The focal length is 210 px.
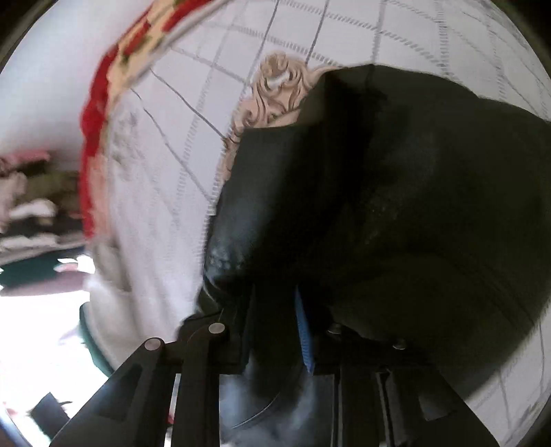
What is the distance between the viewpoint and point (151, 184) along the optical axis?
9.72 inches

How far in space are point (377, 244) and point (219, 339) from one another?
0.091 meters

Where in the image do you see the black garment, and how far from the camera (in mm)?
(396,206), 97 mm

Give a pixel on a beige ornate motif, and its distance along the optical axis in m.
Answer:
(272, 93), 0.149 m

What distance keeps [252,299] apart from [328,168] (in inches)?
2.96

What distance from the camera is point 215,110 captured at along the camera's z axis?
0.185 meters

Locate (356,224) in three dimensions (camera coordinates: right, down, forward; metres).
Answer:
(0.045, -0.004, 0.109)

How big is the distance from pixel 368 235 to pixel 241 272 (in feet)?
0.226

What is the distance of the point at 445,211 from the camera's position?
0.082m

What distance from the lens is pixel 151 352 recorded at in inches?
2.66

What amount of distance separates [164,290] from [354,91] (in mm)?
307

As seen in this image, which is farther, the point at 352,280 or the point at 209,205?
the point at 209,205

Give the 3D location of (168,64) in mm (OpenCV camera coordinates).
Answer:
(-159, -257, 221)

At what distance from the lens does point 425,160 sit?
0.276ft

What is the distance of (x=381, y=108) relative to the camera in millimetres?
94

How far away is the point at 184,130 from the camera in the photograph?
0.682 ft

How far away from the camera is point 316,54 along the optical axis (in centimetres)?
12.7

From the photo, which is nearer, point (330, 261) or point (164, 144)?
point (330, 261)
